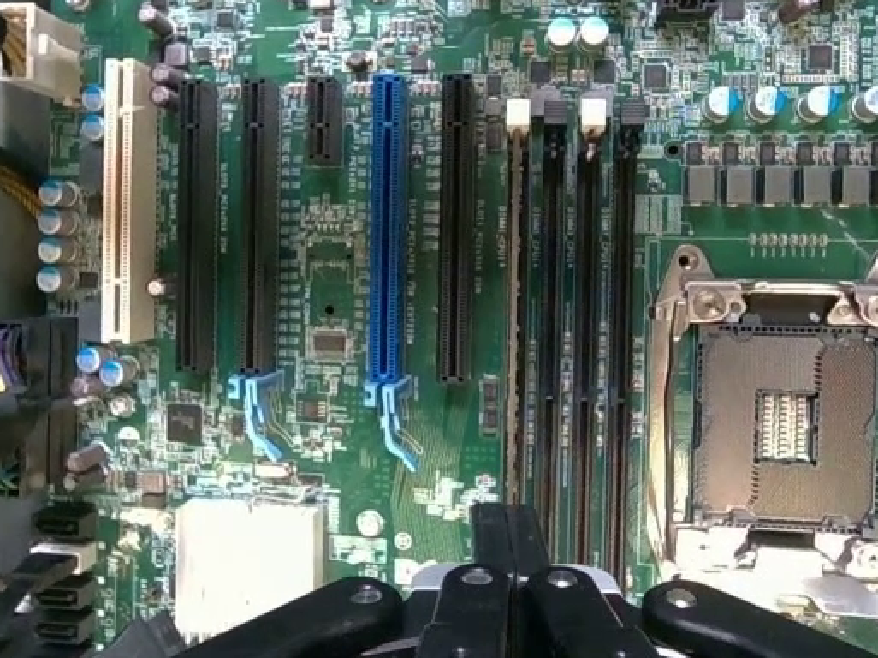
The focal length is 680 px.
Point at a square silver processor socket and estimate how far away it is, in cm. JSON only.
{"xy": [793, 418], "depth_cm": 19.3}
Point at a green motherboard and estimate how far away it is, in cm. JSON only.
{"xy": [334, 281], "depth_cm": 21.0}
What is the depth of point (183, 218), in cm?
20.6
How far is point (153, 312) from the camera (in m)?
0.213
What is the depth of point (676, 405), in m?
0.197
